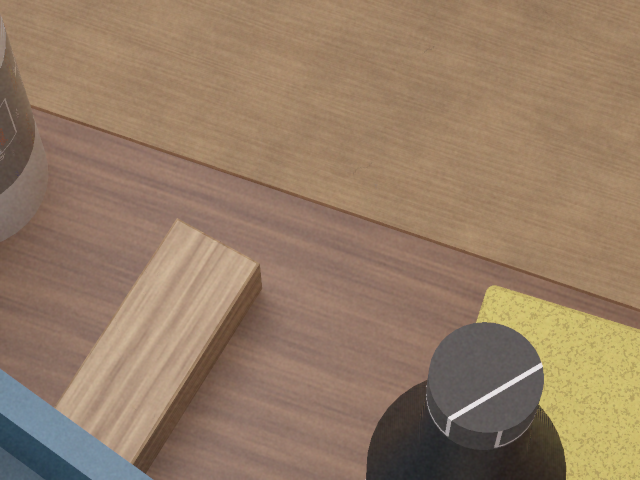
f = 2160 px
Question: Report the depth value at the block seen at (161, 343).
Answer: 77.6 cm, roughly.

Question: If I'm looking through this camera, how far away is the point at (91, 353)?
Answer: Roughly 77.5 cm from the viewpoint.

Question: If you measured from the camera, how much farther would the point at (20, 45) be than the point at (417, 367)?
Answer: 71.7 cm behind.

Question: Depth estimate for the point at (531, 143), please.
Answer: Approximately 149.0 cm.

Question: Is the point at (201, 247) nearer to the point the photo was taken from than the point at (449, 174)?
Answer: yep

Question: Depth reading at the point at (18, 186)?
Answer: The camera is 79.4 cm from the point at (18, 186).

